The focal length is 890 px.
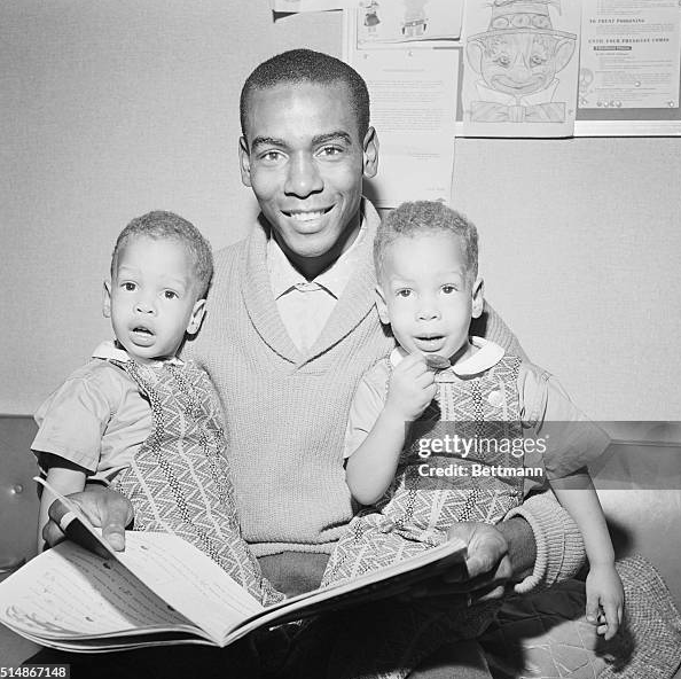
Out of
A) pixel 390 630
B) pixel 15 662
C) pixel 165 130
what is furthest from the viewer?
pixel 165 130

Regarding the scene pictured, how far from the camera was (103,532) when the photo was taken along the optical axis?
0.89m

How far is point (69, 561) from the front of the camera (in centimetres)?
90

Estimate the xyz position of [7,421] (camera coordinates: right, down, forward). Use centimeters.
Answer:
(-50, 12, 134)

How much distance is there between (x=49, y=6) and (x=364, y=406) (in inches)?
29.4

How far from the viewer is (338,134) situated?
41.0 inches

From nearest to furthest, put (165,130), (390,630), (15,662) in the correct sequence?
(390,630), (15,662), (165,130)

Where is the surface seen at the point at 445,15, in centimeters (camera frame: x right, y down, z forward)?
(14, -42, 116)

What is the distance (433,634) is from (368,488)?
0.16 m

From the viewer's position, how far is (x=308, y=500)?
1092mm

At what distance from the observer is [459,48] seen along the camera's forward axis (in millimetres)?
1165

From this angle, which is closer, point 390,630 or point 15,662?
point 390,630

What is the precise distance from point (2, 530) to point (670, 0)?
3.82 feet

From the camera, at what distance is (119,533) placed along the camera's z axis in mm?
891

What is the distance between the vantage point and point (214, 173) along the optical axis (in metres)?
1.27

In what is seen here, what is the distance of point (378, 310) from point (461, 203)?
0.28 meters

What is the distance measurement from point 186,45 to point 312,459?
0.61 metres

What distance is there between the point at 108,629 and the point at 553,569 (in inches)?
18.8

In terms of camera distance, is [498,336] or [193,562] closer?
[193,562]

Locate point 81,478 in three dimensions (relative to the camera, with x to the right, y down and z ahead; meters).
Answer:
(-0.29, 0.16, 1.00)

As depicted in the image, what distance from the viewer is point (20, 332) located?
1.34 metres

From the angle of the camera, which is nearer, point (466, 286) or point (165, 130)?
point (466, 286)

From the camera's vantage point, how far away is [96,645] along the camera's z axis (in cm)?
81
